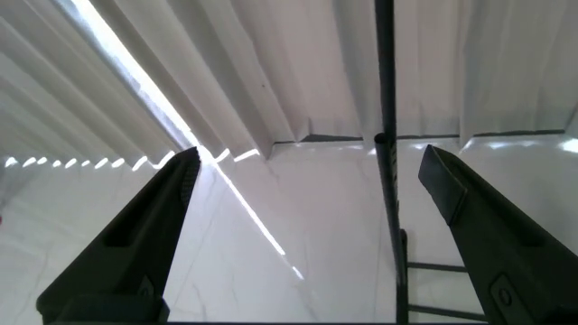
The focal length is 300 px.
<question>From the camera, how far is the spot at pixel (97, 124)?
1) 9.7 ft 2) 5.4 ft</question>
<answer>2</answer>
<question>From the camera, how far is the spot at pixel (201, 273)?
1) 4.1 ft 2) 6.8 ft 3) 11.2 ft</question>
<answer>1</answer>
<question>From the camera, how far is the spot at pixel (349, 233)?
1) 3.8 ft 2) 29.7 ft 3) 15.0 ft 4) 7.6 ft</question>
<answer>1</answer>
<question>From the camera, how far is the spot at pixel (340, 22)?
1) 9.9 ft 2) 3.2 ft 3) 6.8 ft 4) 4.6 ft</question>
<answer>2</answer>
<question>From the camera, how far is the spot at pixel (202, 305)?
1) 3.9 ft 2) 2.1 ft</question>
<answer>1</answer>
